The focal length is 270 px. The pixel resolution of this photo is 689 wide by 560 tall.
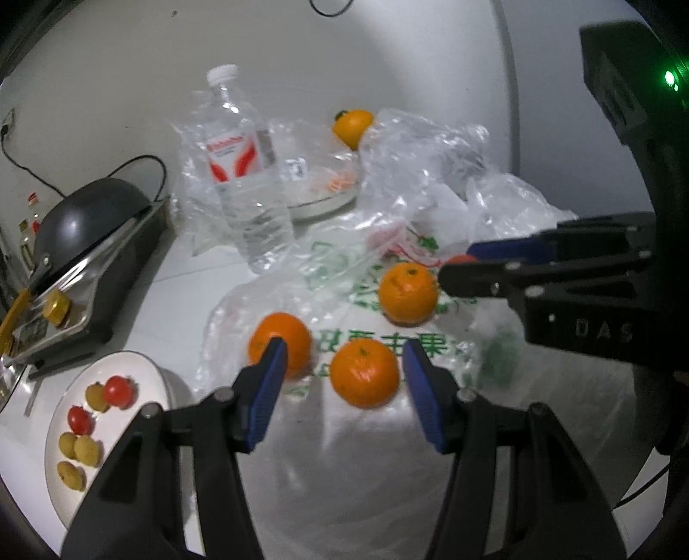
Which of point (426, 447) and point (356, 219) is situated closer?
point (426, 447)

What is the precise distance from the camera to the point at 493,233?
222 millimetres

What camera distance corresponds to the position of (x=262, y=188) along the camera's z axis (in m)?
0.23

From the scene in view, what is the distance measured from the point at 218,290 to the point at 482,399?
27.6 cm

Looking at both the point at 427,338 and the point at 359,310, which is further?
the point at 359,310

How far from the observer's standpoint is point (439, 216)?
20.8cm

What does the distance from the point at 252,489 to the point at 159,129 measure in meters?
0.66

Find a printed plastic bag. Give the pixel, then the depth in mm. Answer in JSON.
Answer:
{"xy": [330, 459], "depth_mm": 118}

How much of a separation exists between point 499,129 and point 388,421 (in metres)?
0.87

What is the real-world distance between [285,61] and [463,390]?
2.092 ft

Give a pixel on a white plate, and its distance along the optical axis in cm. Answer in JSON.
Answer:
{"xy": [129, 366], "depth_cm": 15.8}

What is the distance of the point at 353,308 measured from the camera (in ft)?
0.70

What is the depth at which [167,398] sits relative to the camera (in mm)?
125

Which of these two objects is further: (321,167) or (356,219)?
(321,167)

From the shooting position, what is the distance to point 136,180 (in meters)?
0.45

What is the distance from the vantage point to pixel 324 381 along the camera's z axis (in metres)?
0.16

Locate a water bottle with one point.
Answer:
(248, 181)

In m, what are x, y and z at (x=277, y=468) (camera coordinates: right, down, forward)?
(-0.035, 0.103, 0.113)

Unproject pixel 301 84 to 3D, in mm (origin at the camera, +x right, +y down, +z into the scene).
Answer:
(-90, -427, 461)

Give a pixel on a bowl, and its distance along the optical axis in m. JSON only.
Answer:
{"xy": [319, 203], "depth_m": 0.346}

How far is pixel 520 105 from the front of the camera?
0.39 metres
